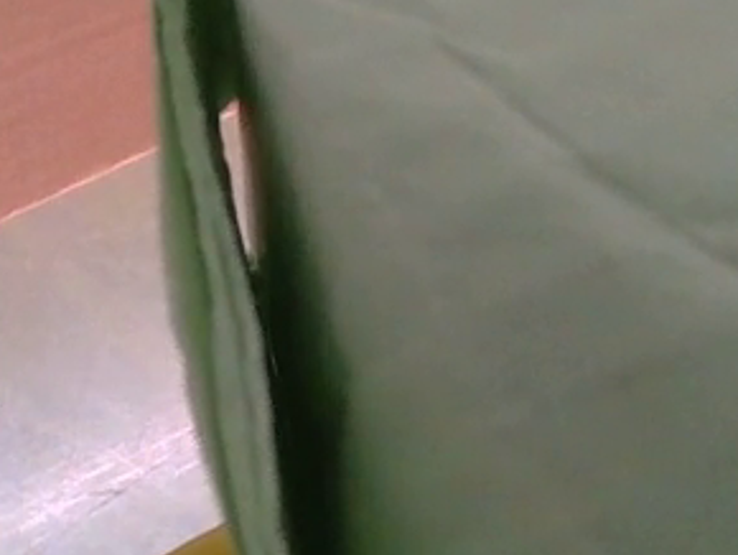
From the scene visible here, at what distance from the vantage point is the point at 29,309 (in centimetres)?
21.8

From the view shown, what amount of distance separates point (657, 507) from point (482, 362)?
0.014m

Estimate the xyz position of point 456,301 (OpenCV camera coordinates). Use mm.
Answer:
(6, 2, 68)

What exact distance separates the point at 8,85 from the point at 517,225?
0.392 ft

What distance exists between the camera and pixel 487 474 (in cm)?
6.4

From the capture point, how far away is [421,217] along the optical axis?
7.1 cm

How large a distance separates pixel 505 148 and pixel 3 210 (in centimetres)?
12.0

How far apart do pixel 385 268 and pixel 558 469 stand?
1.8 centimetres

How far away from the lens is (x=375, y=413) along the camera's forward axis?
69mm

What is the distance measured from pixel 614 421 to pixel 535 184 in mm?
18

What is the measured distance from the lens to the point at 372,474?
6.9cm

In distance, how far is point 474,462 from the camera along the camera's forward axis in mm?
64

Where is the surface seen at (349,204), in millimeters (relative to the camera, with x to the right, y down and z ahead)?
(-1, -5, 73)

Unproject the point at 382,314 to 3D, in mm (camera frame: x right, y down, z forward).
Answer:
(1, 2, 70)

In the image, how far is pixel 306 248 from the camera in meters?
0.076

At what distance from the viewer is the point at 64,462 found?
0.234m

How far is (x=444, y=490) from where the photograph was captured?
0.065 metres

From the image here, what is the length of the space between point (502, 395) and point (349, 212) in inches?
0.70
